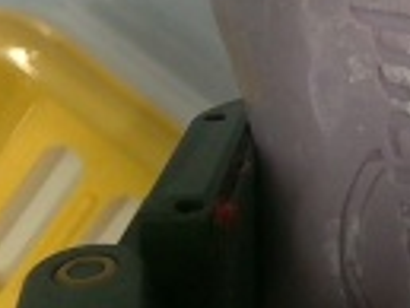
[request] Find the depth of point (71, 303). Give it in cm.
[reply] 6.8
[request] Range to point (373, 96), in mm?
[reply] 68
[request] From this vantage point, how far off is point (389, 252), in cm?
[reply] 6.8
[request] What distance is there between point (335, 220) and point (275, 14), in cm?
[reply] 2.3
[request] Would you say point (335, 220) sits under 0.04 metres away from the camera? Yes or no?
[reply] no
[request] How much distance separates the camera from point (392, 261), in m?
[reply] 0.068
